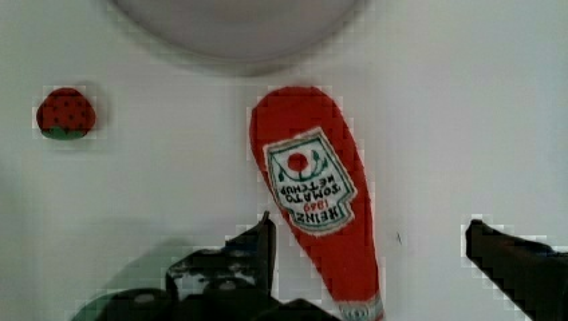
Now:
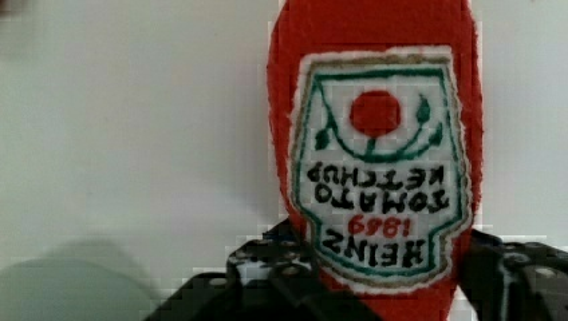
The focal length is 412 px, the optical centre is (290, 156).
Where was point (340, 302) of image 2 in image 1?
on the gripper
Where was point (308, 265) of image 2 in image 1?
on the gripper
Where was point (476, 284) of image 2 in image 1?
on the gripper
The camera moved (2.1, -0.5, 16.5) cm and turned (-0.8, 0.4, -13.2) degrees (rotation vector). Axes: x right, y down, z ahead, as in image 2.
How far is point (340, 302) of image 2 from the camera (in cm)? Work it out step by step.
Same point in image 1: it moves with the camera, so can't triangulate
Depth: about 8.7 cm
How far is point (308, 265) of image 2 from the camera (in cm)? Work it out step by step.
Same point in image 1: it moves with the camera, so can't triangulate
Depth: about 11.5 cm
